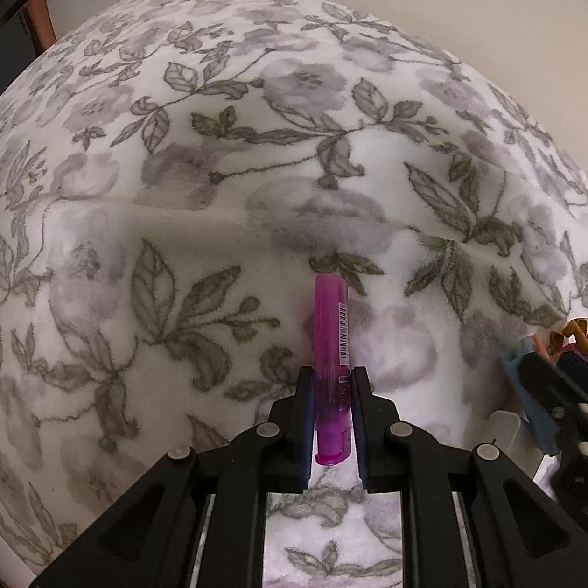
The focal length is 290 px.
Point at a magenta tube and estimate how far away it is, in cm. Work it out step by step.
Pixel: (331, 327)
Edge pixels: (314, 370), (349, 369)
Size in pixels = sqrt((349 - 314)^2 + (370 - 369)^2) = 35 px
Actual size ≈ 1.4 cm
Distance = focal length * actual size / size in pixels = 290 * 1.4 / 35 = 11.6 cm
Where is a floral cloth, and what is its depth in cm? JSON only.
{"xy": [237, 168], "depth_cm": 13.9}
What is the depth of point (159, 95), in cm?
13.9
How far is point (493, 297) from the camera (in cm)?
15.4
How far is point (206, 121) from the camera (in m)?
0.141
